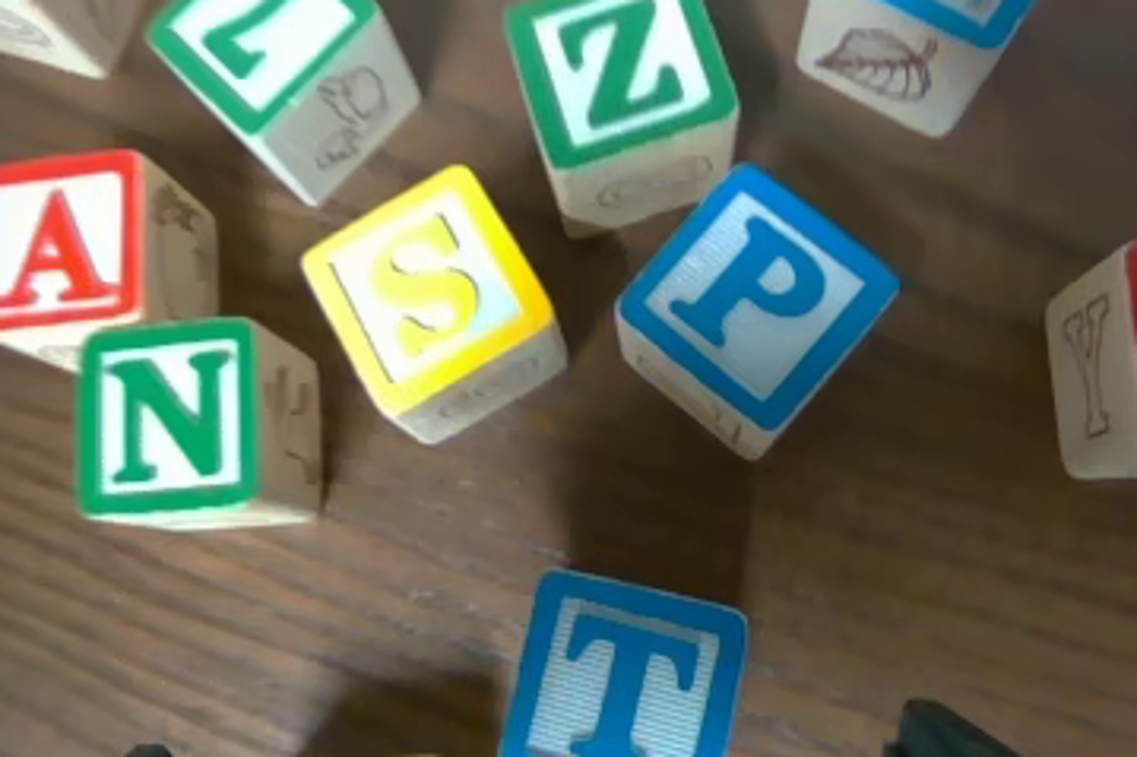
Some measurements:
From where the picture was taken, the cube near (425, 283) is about 0.155m away.
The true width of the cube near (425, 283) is 0.030m.
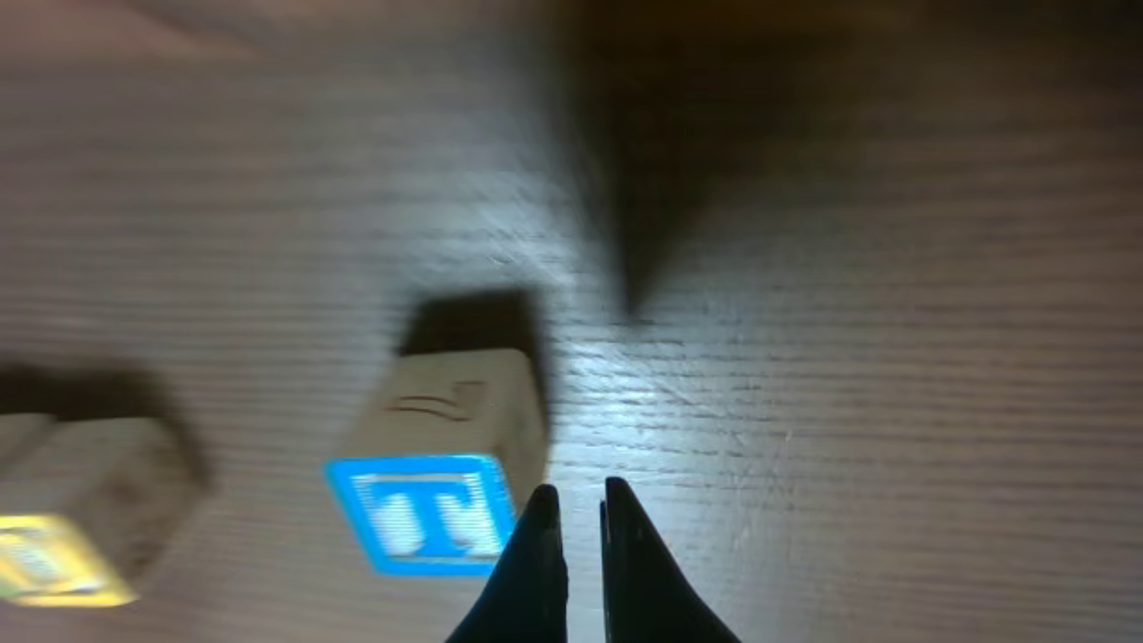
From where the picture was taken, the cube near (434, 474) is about 0.095m away.
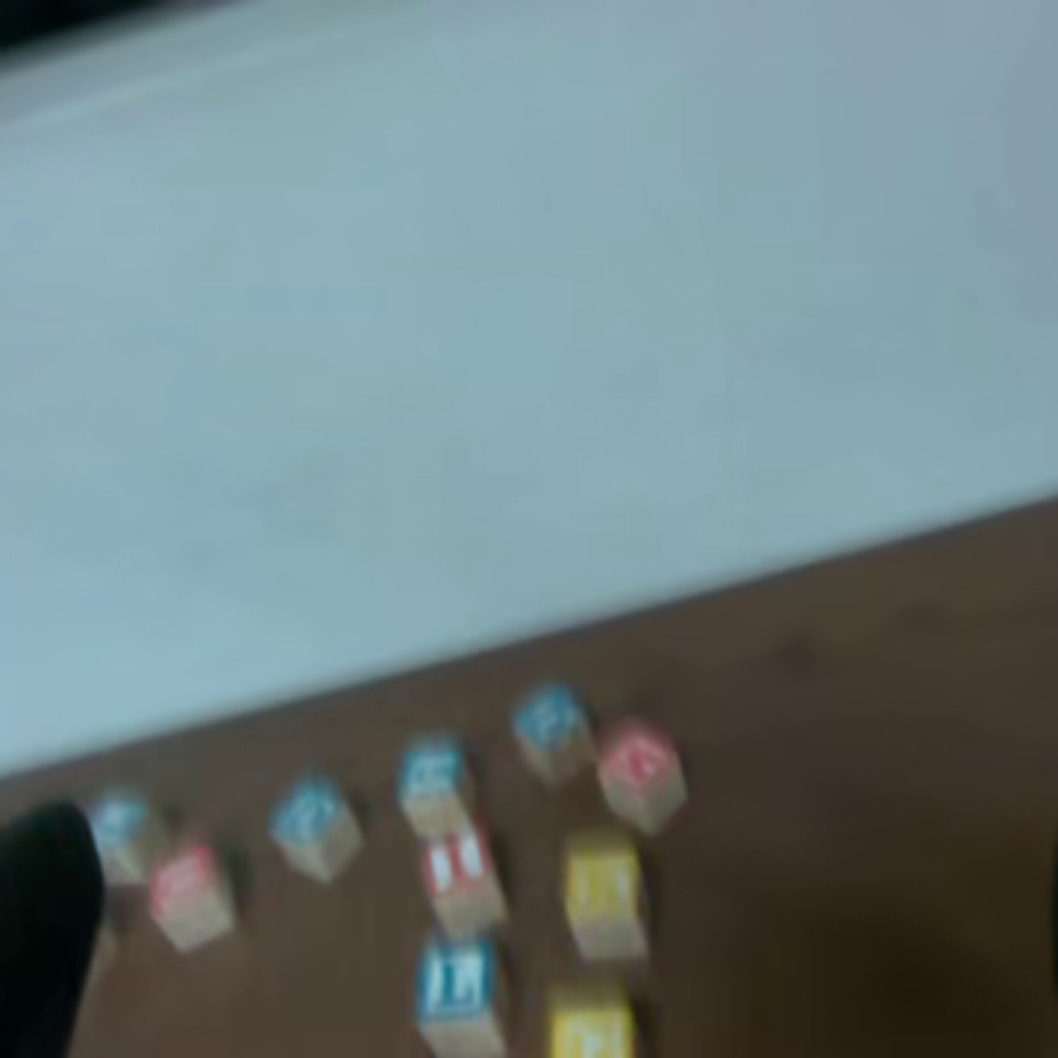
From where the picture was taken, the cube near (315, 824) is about 0.479m away.
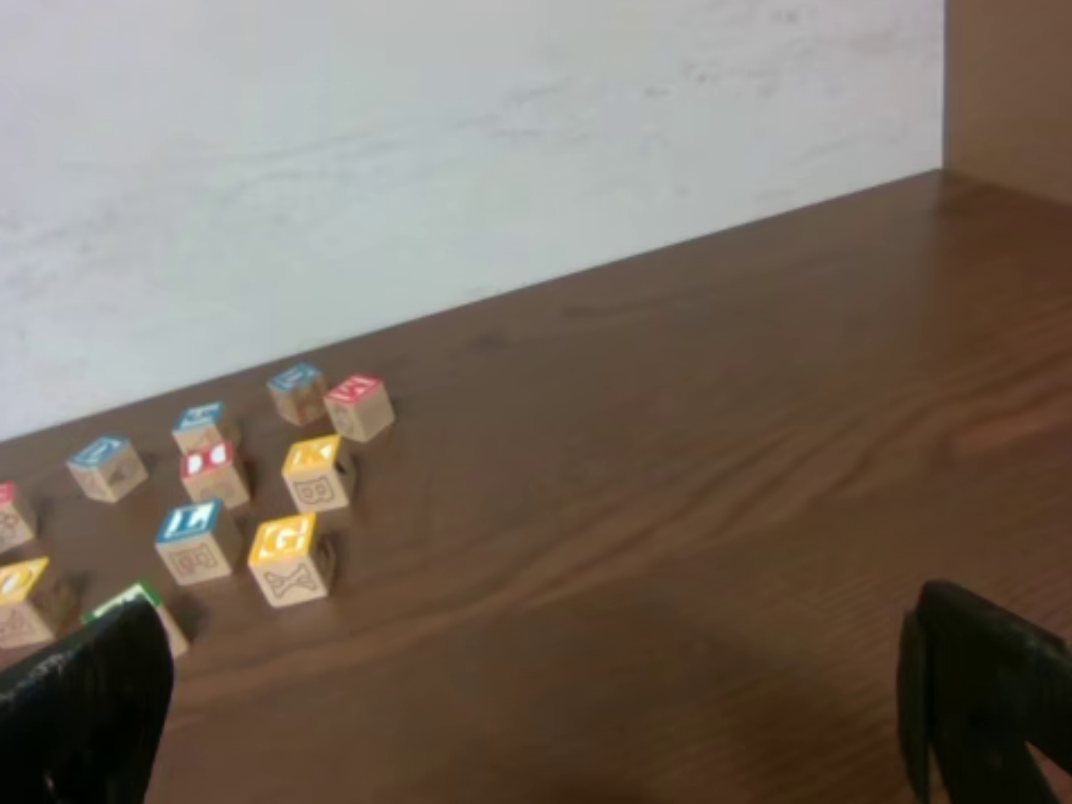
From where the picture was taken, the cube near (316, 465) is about 0.403m away.
